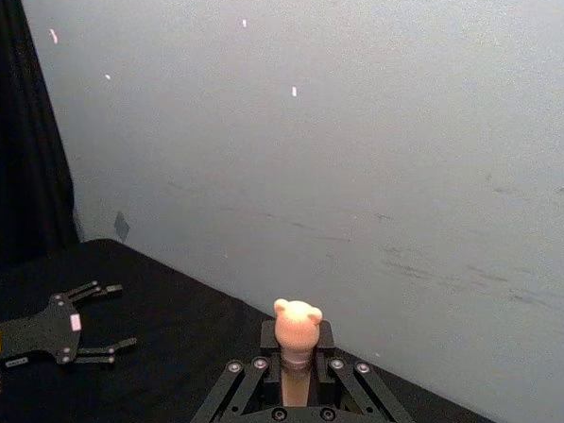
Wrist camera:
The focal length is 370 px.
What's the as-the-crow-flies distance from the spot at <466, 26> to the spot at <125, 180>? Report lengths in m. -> I'd say 0.675 m.
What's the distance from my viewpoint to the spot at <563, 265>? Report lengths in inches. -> About 13.9 in from the camera.
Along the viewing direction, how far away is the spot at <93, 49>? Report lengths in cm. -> Maybe 70.3 cm.
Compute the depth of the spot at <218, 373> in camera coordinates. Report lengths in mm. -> Around 506 mm.
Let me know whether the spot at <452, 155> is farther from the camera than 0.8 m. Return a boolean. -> false
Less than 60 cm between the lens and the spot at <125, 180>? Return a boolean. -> false
